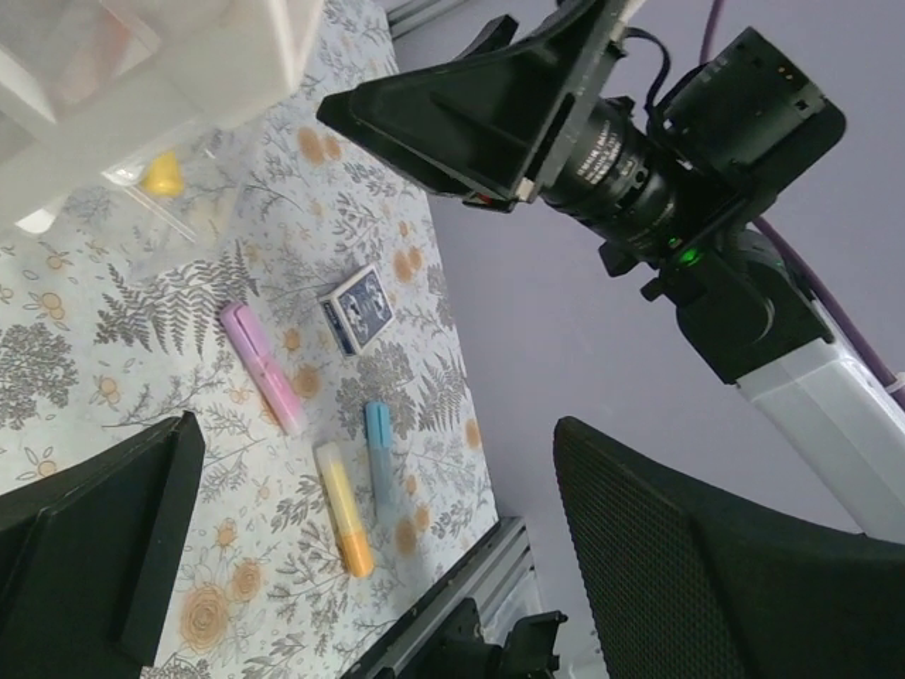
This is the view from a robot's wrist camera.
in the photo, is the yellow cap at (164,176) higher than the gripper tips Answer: yes
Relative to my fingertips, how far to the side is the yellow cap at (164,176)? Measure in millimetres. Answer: left 112 mm
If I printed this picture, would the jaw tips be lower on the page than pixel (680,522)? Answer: no
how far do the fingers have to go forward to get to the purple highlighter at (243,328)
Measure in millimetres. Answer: 224 mm
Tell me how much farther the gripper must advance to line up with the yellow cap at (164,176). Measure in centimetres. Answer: 19.2 cm
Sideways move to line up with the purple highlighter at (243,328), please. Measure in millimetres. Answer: left 102 mm
